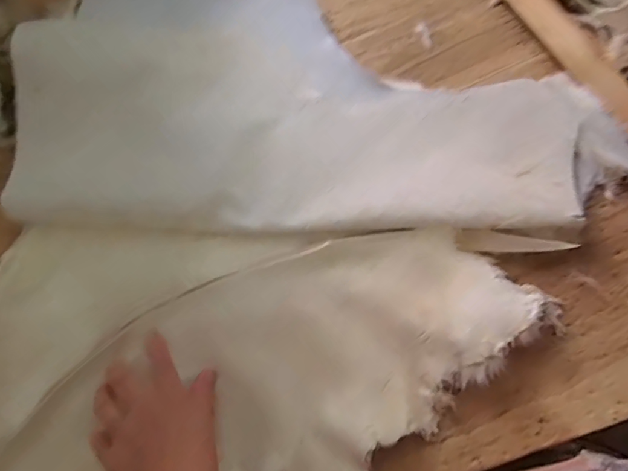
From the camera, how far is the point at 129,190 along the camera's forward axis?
46.5 cm

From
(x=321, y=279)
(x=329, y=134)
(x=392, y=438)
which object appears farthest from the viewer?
(x=329, y=134)

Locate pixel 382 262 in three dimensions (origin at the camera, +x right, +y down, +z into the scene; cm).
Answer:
(6.8, 2.6, 44.1)

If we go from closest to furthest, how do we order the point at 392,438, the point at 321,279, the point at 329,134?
1. the point at 392,438
2. the point at 321,279
3. the point at 329,134

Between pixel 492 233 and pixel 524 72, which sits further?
pixel 524 72

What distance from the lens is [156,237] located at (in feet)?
1.500

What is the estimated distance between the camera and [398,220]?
1.478 feet

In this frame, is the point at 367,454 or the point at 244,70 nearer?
the point at 367,454

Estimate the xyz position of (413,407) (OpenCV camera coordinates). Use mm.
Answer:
(89, 154, 409)

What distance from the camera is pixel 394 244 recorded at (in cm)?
44.4

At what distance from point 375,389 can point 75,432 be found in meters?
0.282

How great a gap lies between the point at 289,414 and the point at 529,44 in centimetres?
51.0

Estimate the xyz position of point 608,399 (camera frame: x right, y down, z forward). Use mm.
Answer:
(266, 147, 417)

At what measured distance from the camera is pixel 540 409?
0.415 metres

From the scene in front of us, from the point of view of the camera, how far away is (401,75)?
54.1 centimetres

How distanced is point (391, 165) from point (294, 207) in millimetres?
116

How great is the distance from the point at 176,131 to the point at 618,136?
49.1 centimetres

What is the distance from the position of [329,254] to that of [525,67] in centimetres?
34.2

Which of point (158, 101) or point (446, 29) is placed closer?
point (158, 101)

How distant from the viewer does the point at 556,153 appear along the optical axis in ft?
1.560

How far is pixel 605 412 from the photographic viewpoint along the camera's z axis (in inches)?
16.30

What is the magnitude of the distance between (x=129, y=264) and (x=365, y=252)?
0.246 m

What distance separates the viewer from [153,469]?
35.0cm
